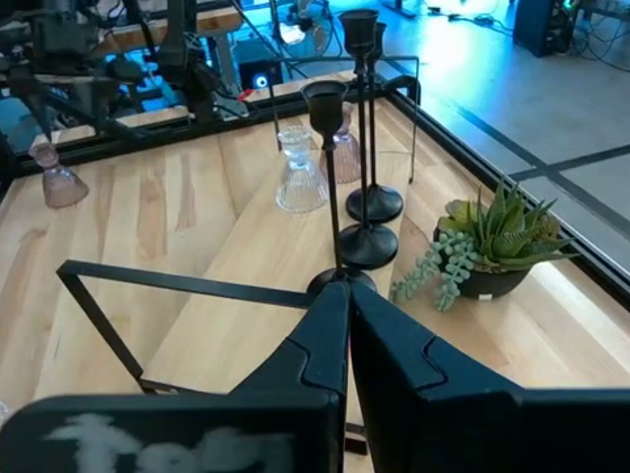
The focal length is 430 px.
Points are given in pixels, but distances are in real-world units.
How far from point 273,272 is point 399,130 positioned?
43.2 centimetres

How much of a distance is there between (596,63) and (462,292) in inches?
134.91

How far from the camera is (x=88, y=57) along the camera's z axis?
0.529 metres

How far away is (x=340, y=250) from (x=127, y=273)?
20.7 cm

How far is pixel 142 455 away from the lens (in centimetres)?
3.4

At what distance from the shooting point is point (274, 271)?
453 mm

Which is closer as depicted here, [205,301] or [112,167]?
[205,301]

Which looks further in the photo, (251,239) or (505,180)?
(505,180)

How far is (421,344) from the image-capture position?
0.073 m

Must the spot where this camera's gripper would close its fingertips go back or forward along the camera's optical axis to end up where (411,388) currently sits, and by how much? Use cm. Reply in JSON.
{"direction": "back", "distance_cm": 4.7}

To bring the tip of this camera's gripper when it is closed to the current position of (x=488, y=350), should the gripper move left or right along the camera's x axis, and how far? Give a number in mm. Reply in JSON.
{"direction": "right", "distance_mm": 156}

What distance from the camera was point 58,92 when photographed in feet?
1.842

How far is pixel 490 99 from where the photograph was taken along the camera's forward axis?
2.749 meters

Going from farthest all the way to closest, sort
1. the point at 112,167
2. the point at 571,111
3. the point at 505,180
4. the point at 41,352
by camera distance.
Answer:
the point at 571,111 → the point at 112,167 → the point at 505,180 → the point at 41,352

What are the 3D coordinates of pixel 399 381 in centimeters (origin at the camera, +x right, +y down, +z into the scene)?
(1.3, 2.3, 6.7)

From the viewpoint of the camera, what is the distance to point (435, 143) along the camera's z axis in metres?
0.717

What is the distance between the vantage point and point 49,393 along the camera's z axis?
415mm

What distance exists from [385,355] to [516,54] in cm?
387.8

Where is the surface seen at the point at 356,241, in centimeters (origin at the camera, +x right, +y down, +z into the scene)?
(4.3, 0.5, 44.6)

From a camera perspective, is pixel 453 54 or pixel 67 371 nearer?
pixel 67 371

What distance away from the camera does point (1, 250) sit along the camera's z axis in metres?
0.606

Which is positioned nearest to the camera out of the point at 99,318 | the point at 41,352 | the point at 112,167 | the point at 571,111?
the point at 99,318

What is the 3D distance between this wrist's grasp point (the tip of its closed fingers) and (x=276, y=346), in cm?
28.5

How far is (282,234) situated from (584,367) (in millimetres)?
327

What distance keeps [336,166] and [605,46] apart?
11.843 ft

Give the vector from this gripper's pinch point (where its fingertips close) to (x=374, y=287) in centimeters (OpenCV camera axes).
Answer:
(4.8, 3.1, 31.0)

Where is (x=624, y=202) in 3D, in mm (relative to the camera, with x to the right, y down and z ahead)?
(1337, -144, 1833)
